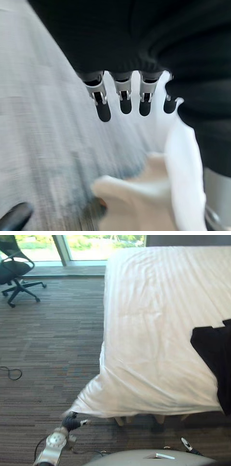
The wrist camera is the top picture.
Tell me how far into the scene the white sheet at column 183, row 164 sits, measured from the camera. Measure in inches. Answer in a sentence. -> The white sheet at column 183, row 164 has a depth from the camera of 9.7 in.
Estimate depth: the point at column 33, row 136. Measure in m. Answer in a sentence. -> Relative to the camera, the point at column 33, row 136 sits at a depth of 0.542 m.
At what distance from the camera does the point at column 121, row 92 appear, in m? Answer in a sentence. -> The depth of the point at column 121, row 92 is 0.164 m.
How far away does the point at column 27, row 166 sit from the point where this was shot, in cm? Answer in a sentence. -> The z-distance from the camera to the point at column 27, row 166 is 50.2 cm.
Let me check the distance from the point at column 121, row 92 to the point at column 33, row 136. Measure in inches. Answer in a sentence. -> The distance of the point at column 121, row 92 from the point at column 33, row 136 is about 19.3 in.
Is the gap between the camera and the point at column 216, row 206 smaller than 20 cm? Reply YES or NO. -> YES
